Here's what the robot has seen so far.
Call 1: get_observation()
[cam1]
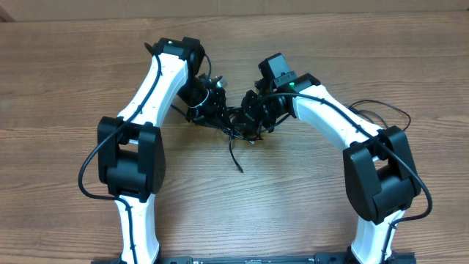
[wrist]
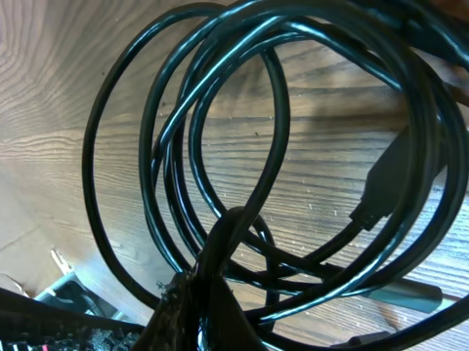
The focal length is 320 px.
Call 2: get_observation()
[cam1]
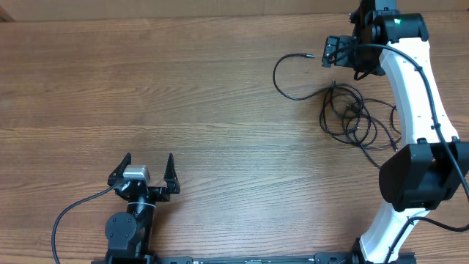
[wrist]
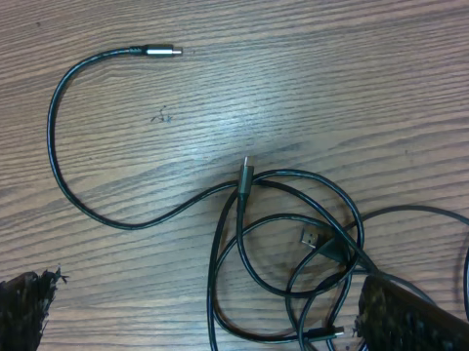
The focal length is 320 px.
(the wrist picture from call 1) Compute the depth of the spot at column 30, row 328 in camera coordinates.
9.3 centimetres
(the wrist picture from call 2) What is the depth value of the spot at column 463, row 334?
6.5 centimetres
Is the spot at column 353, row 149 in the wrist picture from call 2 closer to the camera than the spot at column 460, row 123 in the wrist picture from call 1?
nope
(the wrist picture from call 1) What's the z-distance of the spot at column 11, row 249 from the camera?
71.0 centimetres
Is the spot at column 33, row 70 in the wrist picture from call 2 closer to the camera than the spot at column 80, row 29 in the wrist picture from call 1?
nope
